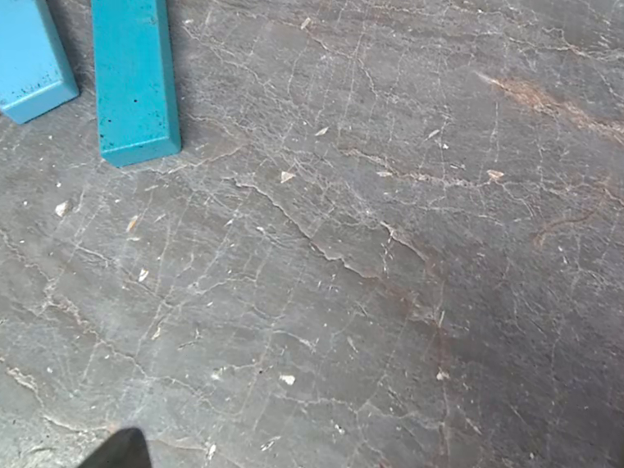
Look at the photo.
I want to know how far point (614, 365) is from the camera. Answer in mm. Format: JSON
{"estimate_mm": 204}
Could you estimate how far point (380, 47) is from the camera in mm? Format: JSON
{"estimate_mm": 249}
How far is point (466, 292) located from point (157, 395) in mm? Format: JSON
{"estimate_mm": 123}
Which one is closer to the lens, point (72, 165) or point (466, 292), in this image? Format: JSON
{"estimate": "point (466, 292)"}
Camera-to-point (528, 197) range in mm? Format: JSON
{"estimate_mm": 223}
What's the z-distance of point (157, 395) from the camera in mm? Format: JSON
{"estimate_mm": 226}
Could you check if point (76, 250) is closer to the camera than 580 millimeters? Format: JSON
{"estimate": true}
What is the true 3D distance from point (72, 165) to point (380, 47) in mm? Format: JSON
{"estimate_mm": 146}
